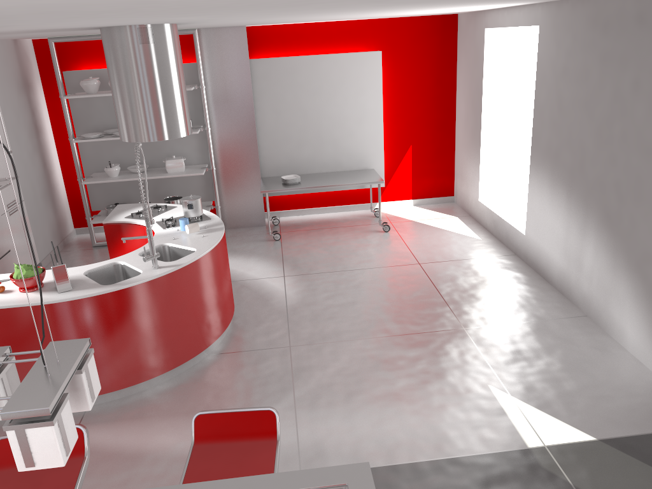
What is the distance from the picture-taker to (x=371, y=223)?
7669mm

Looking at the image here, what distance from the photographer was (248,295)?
5.74 meters

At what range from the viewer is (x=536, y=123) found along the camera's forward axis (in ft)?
18.3

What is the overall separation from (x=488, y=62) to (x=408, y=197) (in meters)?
2.26

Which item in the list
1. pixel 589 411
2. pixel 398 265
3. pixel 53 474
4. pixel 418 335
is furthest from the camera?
pixel 398 265

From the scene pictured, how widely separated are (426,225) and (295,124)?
2.19 m

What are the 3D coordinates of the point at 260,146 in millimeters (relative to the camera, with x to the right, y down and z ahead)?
(-879, -1313, 7535)

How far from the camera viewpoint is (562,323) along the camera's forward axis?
190 inches

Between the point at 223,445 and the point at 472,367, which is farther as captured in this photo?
the point at 472,367

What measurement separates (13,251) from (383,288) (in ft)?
13.1

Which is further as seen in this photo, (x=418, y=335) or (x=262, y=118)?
(x=262, y=118)

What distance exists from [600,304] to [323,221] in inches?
158

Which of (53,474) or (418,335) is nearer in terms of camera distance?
(53,474)

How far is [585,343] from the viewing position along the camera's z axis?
4.52 m

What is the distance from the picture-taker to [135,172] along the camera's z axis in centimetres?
720

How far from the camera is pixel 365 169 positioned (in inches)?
304

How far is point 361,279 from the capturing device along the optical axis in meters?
5.95

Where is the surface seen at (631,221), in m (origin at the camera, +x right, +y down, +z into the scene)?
(2.27, -0.17, 4.20)

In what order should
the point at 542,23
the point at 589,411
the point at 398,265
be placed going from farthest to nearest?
1. the point at 398,265
2. the point at 542,23
3. the point at 589,411

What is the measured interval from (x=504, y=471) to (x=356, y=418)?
39.1 inches

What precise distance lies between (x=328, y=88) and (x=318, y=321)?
3.53m

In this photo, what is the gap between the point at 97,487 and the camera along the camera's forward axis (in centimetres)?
335

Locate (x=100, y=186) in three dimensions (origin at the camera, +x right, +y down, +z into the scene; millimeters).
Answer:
(-2989, -774, 7498)
